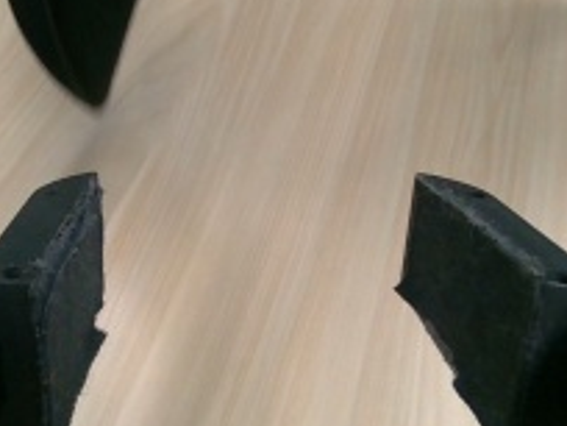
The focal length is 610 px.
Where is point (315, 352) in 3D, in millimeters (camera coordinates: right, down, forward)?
(12, 56, 249)

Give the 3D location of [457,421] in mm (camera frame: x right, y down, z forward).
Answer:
(63, 77, 239)

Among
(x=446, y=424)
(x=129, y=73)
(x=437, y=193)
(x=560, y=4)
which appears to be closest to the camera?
(x=437, y=193)

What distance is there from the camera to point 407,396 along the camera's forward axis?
0.796 feet

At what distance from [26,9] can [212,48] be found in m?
0.175

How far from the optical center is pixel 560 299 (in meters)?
0.077

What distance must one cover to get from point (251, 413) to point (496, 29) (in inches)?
10.86

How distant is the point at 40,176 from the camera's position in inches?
11.25

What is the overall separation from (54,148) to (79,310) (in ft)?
0.765

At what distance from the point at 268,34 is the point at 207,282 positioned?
0.171 metres

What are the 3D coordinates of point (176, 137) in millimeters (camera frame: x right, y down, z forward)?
(-56, -39, 308)

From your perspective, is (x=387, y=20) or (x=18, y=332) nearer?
(x=18, y=332)

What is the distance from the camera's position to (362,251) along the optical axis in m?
0.278

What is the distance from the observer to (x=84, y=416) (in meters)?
0.224

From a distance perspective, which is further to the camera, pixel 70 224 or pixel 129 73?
pixel 129 73

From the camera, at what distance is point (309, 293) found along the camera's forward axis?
10.39 inches

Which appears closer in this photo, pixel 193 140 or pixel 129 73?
pixel 193 140

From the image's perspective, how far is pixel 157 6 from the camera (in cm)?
37.0

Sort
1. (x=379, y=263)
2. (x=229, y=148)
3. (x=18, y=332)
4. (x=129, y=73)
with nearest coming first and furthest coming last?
1. (x=18, y=332)
2. (x=379, y=263)
3. (x=229, y=148)
4. (x=129, y=73)

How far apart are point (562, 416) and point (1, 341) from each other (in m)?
0.071

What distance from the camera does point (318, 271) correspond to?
0.270 metres

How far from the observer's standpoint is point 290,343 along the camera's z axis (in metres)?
0.250

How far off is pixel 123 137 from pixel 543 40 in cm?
25.5
